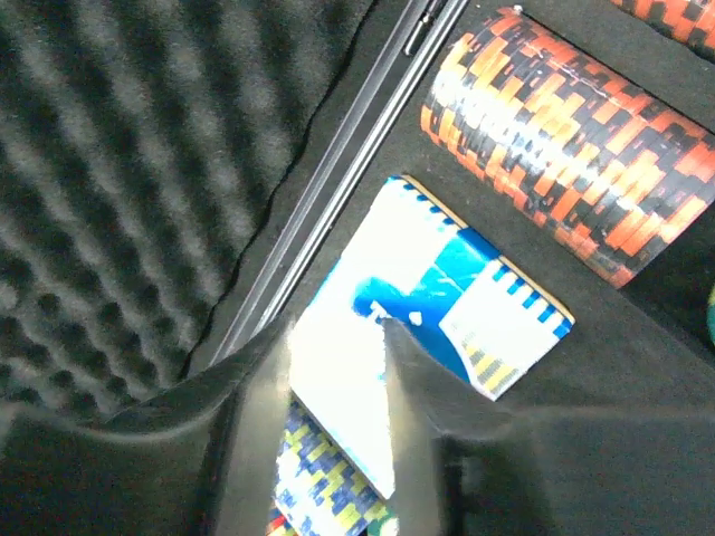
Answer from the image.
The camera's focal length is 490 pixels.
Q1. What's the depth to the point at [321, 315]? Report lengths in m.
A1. About 0.168 metres

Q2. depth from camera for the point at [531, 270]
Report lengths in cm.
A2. About 13.4 centimetres

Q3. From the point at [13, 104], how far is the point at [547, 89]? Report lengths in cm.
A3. About 15.1 centimetres

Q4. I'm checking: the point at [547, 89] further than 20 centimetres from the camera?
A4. No

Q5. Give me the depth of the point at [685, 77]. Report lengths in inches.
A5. About 4.2 inches

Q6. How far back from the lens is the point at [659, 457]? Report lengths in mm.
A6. About 31 millimetres

